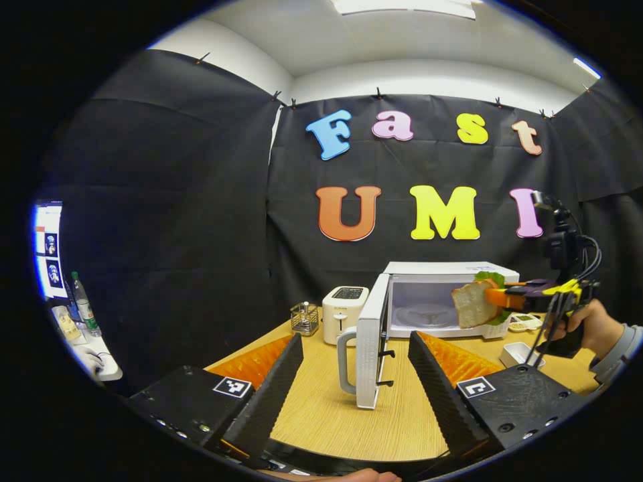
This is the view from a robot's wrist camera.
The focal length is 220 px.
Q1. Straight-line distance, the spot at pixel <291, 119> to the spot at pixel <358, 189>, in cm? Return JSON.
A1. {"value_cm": 71.2}

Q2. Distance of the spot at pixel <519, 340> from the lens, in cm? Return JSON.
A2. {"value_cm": 37.4}

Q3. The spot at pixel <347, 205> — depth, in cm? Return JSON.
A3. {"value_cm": 103.8}

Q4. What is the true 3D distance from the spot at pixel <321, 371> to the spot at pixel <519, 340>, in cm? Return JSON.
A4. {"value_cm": 60.6}

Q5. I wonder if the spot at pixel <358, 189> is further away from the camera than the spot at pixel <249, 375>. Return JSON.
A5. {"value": true}

